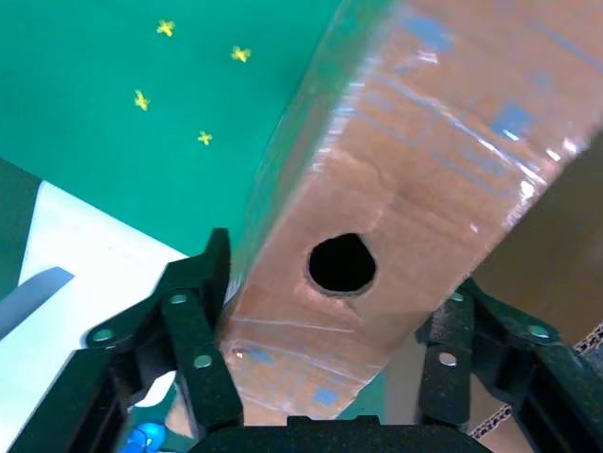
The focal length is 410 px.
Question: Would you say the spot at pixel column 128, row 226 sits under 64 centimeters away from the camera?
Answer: yes

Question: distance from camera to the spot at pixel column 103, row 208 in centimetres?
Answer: approximately 39.7 centimeters

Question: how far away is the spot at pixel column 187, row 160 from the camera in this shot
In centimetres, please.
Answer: approximately 35.6 centimeters

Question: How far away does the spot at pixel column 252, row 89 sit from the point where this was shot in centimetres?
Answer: approximately 31.8 centimeters

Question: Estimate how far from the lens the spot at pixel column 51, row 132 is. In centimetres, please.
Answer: approximately 36.7 centimeters

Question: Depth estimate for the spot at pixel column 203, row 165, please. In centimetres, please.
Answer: approximately 35.6 centimeters

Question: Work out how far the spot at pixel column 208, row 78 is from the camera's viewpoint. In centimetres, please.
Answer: approximately 31.9 centimeters

